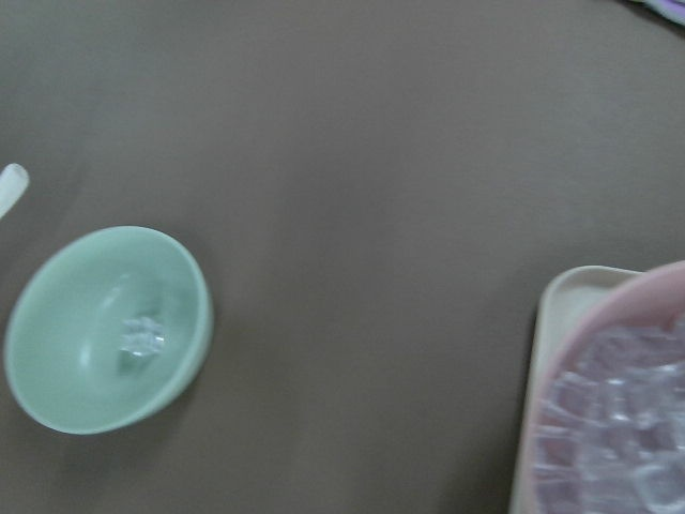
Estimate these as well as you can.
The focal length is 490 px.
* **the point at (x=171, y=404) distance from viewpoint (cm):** 33.5
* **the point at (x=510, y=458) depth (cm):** 30.0
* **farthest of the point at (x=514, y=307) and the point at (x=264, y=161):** point at (x=264, y=161)
